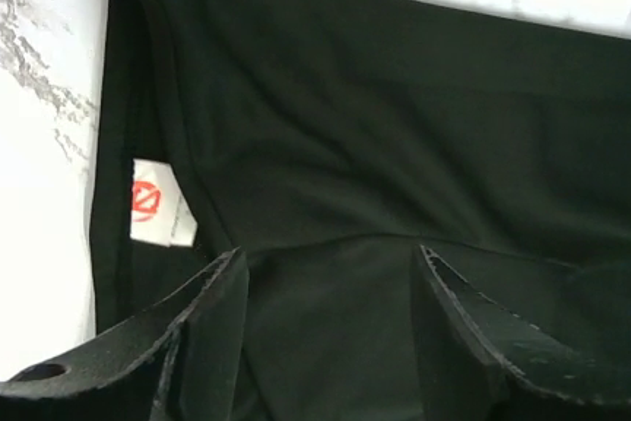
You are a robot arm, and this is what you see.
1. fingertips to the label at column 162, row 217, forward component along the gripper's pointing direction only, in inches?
It's 1.8 in.
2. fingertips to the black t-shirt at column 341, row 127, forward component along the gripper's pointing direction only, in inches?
It's 3.2 in.
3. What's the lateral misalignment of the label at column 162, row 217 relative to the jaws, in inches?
Maybe 2.4 in to the left.
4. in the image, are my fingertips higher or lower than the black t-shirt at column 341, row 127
In the image, the fingertips appear lower than the black t-shirt at column 341, row 127.
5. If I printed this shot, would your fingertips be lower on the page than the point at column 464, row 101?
Yes.
